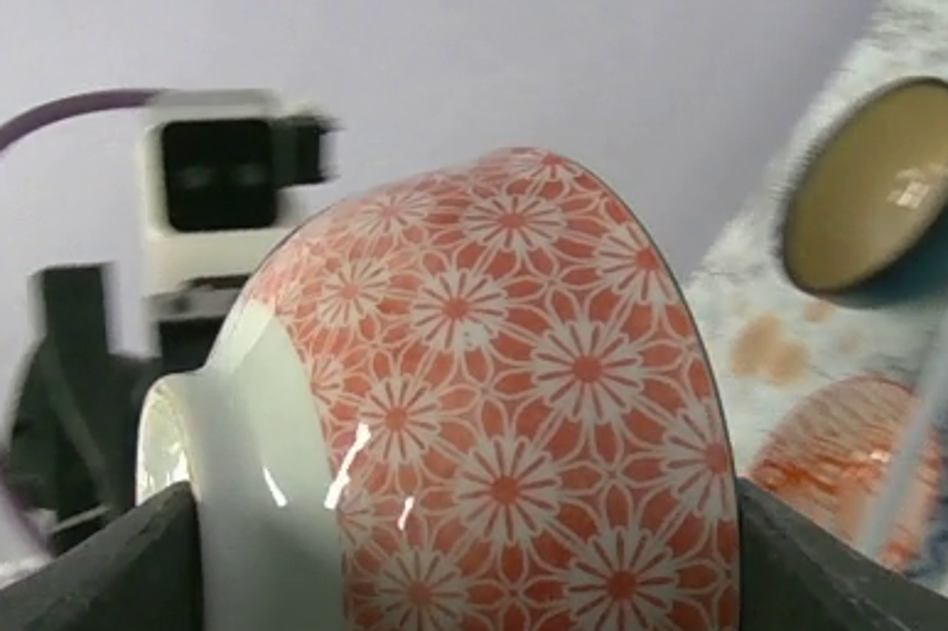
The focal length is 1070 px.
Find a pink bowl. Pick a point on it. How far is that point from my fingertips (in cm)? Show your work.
Where the fingertips would meet: pixel (463, 496), depth ≈ 14.9 cm
Pink bowl: pixel (440, 433), depth ≈ 12.7 cm
Ahead = object depth − fingertip depth = 12.7 − 14.9 = -2.2 cm
Right of the fingertips ≈ -0.3 cm
Down from the fingertips ≈ -1.0 cm
Straight-line distance = √(ahead² + right² + down²) = √((-2.2)² + (-0.3)² + (-1.0)²) = 2.4 cm
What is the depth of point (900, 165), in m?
0.548
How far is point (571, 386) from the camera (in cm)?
12.6
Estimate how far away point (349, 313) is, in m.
0.136
